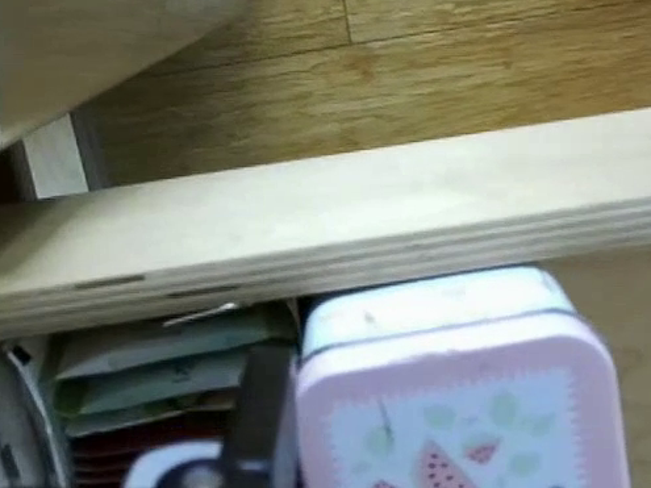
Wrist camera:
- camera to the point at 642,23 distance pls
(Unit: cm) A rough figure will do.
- 80 cm
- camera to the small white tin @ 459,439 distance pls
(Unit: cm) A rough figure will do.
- 19 cm
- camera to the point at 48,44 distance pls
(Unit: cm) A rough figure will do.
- 26 cm
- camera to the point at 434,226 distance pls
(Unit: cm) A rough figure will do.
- 22 cm
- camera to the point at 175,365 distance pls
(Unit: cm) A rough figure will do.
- 24 cm
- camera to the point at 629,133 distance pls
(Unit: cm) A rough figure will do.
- 28 cm
